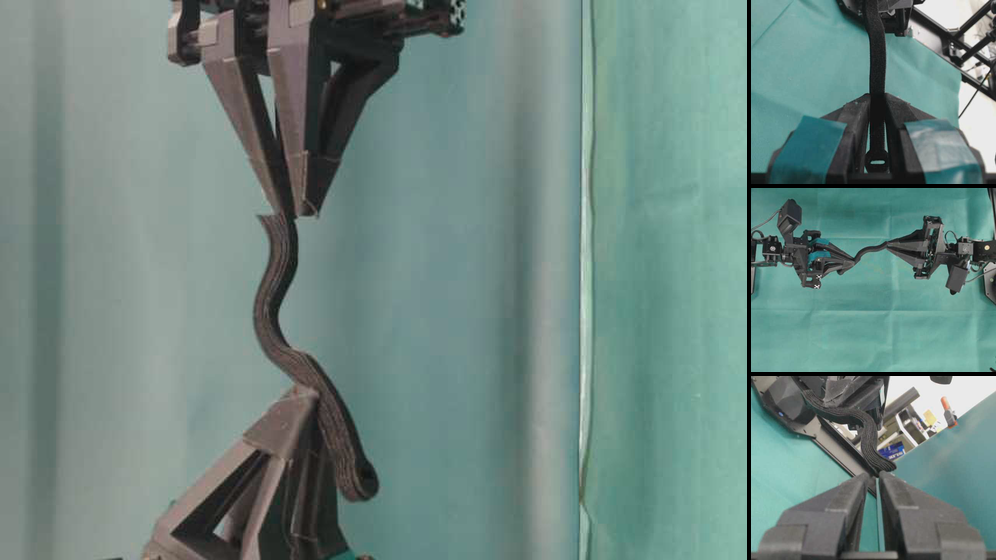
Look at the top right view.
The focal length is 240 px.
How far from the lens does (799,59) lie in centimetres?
47.9

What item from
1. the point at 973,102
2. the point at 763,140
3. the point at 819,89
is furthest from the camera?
the point at 973,102

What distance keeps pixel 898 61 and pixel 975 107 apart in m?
0.30

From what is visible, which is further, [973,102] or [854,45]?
[973,102]

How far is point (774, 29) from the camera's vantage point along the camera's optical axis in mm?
487

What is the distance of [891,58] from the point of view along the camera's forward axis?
0.64 meters

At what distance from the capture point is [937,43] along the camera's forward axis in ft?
2.92

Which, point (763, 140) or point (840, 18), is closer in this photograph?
point (763, 140)

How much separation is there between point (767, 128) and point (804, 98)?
0.285ft

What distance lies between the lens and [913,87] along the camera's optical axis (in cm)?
61.8

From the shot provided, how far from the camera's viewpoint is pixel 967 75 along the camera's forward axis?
82.0 centimetres

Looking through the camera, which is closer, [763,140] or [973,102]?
[763,140]

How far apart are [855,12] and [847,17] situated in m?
0.03

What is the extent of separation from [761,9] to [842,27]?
0.19m

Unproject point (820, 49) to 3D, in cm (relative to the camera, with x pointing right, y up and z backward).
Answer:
(-10.6, 8.8, -52.5)

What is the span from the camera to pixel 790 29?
511mm

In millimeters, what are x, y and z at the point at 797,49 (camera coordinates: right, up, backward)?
(-144, 82, -491)

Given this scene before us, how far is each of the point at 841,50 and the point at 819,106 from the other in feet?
0.57

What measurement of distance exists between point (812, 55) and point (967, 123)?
1.497ft

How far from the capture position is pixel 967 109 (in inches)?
28.11

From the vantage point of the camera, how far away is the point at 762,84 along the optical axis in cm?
40.5

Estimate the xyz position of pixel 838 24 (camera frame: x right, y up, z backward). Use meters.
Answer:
(-0.078, 0.161, -0.605)

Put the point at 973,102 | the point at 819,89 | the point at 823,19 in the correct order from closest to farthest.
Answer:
the point at 819,89
the point at 823,19
the point at 973,102
